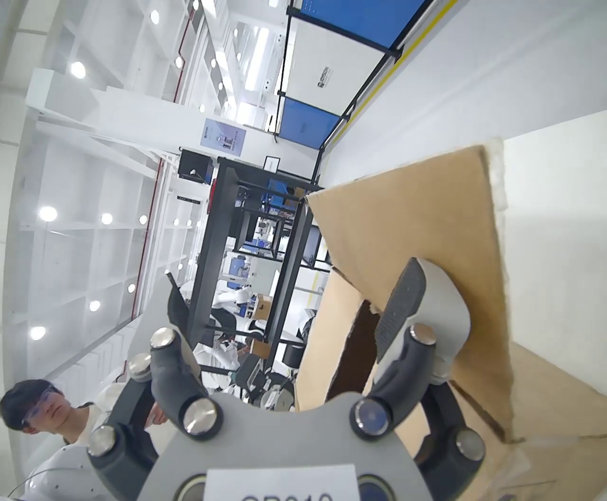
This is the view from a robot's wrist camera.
Question: What depth would a depth sensor at the camera report for the spot at pixel (189,374)?
Answer: about 0.069 m

Question: What depth would a depth sensor at the camera report for the spot at pixel (461,264)?
Answer: about 0.085 m

Question: What depth would a depth sensor at the camera report for the spot at pixel (308,46)?
Answer: about 2.246 m

